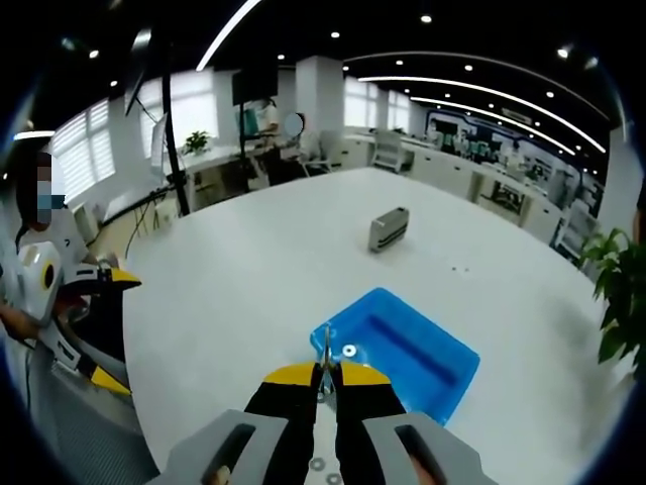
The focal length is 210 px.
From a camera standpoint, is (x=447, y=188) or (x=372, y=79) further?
(x=372, y=79)

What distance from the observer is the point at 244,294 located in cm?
33.2

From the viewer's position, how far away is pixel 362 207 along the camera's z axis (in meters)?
0.617

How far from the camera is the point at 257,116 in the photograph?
138.4 cm

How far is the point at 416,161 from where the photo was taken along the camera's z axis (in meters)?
2.291

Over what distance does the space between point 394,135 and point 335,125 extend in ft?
6.442

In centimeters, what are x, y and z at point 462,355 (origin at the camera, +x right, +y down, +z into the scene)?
(16.0, 11.1, 19.4)

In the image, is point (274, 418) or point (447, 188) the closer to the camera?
point (274, 418)

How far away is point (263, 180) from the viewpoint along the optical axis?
227.7 centimetres

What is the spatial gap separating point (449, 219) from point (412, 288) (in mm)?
381

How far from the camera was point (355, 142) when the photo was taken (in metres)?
2.927

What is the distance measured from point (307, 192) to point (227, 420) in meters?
0.732

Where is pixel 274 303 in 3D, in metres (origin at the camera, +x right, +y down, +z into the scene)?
(-0.079, 0.068, 0.320)

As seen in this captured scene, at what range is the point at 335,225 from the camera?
522 mm

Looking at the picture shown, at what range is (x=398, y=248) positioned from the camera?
0.449 meters

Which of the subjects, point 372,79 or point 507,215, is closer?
point 507,215

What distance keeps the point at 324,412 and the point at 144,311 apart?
34.7cm

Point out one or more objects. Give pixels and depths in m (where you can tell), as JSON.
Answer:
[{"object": "tweezers", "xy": [327, 352]}, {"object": "blue container", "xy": [428, 369], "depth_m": 0.224}]
